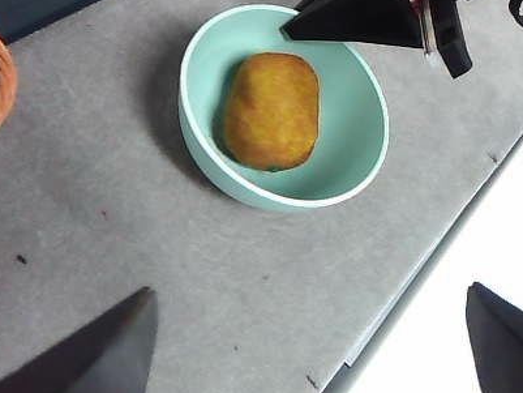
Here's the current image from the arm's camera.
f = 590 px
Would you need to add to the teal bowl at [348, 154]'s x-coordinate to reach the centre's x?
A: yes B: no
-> B: no
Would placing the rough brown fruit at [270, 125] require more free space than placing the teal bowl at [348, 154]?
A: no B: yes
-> A: no
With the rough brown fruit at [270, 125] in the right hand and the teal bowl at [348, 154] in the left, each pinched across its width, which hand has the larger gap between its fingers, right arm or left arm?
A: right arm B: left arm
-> B: left arm
